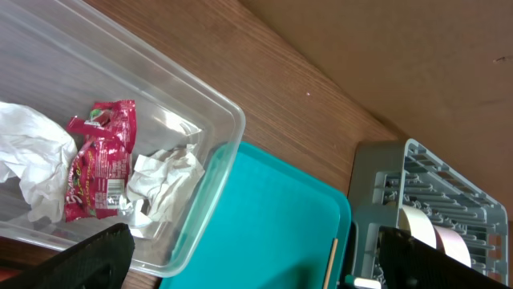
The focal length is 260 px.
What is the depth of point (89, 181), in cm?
27.1
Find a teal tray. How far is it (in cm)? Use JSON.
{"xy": [282, 213], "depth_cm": 43.0}
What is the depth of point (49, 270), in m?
0.060
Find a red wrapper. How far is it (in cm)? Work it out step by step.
Position in the image: (100, 171)
Endpoints: (99, 218), (101, 103)
Apparent span = sqrt((101 - 99)^2 + (218 - 103)^2) = 115 px
Physical span ≈ 12.5 cm
Depth = focal length * physical span / apparent span = 260 * 12.5 / 115 = 28.3 cm
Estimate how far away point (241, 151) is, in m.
0.398
